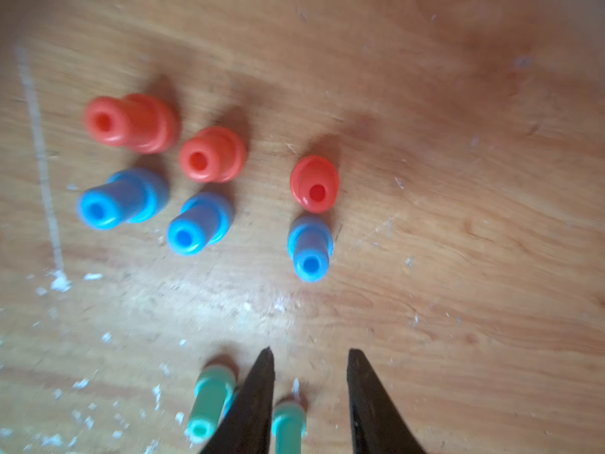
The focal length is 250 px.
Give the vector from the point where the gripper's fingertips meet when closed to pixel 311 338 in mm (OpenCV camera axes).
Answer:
(2, 25, 85)

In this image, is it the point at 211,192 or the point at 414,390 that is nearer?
the point at 211,192

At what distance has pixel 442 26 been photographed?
0.408 feet

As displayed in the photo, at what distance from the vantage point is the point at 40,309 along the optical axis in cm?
17.2

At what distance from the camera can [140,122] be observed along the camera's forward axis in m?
0.11

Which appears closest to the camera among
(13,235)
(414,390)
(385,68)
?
(385,68)

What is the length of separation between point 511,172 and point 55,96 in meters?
0.25

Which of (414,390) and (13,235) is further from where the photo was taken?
(414,390)

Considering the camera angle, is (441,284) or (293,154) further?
(441,284)

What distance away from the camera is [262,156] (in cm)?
14.3

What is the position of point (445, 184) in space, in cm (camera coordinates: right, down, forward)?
(8.6, -2.4, 14.9)

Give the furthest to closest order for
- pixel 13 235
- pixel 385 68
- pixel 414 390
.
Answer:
pixel 414 390 > pixel 13 235 > pixel 385 68

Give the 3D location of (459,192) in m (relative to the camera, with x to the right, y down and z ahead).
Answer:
(0.095, -0.020, 0.150)

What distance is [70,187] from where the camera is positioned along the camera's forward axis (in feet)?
0.49

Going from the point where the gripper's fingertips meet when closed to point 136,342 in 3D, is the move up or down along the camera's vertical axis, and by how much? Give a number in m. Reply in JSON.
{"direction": "down", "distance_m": 0.025}

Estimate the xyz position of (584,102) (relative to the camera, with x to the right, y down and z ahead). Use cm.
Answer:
(15.9, -6.5, 13.5)

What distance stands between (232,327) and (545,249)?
8.45 inches

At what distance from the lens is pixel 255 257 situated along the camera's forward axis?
162 millimetres

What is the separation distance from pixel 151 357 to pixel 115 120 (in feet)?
0.50

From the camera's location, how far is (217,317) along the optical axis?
0.17m

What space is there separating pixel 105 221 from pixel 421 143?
0.16m

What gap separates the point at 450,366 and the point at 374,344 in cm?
6.4

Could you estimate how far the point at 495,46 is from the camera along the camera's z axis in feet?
0.42

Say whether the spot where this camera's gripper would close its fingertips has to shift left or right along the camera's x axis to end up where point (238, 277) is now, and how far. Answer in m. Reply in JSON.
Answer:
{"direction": "left", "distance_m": 0.045}

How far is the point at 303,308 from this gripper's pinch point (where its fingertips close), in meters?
0.08

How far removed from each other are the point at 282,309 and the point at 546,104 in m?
0.19

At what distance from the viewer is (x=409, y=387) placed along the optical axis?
0.642 ft
